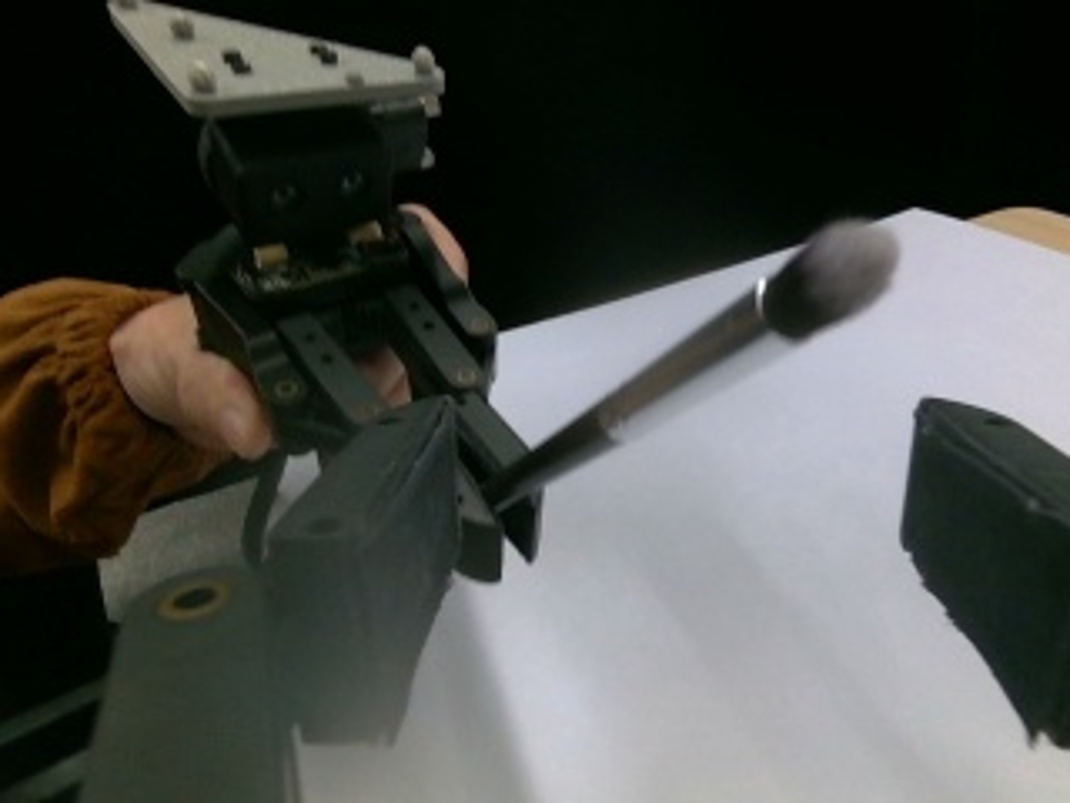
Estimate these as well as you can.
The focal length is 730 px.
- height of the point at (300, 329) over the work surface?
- Approximately 144 mm.
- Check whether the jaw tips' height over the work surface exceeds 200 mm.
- No.
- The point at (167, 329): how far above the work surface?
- Approximately 135 mm.
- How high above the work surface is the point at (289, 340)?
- Approximately 143 mm.
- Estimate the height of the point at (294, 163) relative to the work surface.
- Approximately 183 mm.
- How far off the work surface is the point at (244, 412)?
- Approximately 130 mm.
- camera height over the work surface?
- Approximately 211 mm.
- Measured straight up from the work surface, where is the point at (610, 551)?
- Approximately 0 mm.
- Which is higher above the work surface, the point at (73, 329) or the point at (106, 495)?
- The point at (73, 329).
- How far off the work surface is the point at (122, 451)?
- Approximately 92 mm.
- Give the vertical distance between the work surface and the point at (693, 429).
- Approximately 0 mm.
